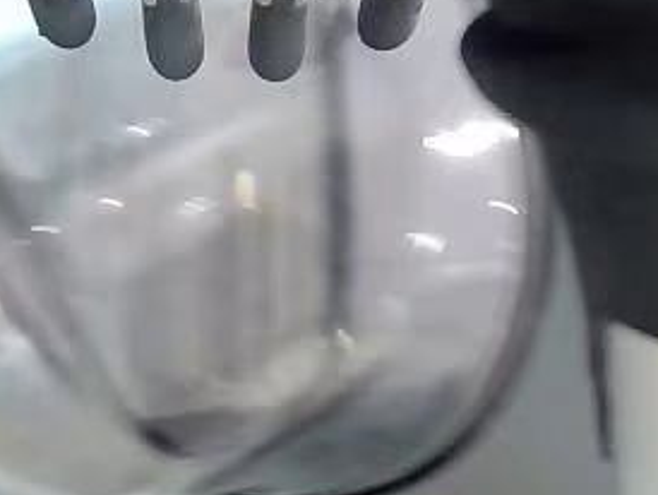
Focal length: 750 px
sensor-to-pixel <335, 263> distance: 26.2 cm
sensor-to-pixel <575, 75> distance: 6.4 cm
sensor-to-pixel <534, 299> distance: 23.6 cm
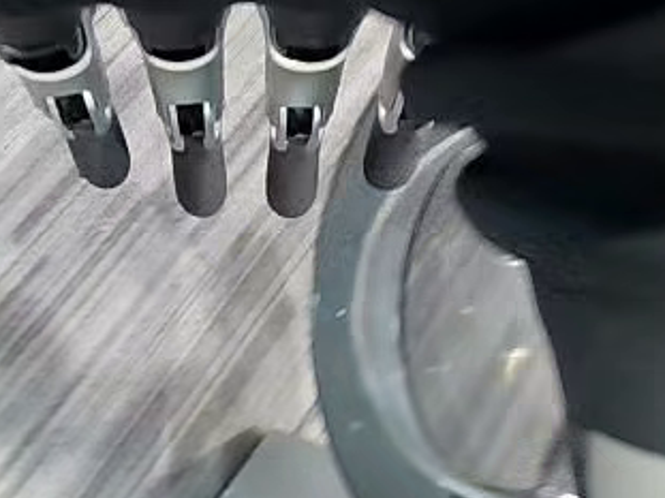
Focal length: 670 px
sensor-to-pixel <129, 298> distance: 60.5 cm
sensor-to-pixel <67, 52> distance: 11.5 cm
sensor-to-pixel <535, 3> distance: 5.5 cm
